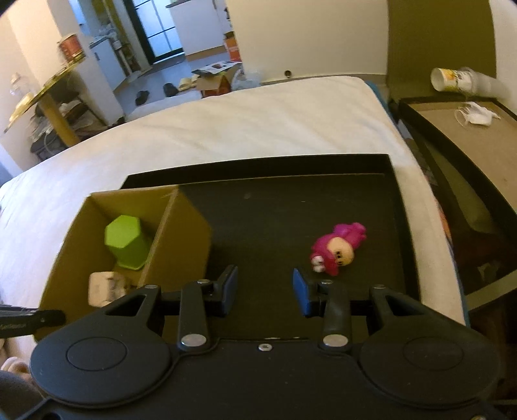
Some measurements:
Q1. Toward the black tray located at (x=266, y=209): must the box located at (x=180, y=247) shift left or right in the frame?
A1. right

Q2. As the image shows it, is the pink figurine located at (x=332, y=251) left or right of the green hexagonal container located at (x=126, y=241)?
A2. right

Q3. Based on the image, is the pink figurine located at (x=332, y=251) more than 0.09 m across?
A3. no

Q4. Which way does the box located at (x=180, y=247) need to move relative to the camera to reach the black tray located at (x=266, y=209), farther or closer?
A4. farther

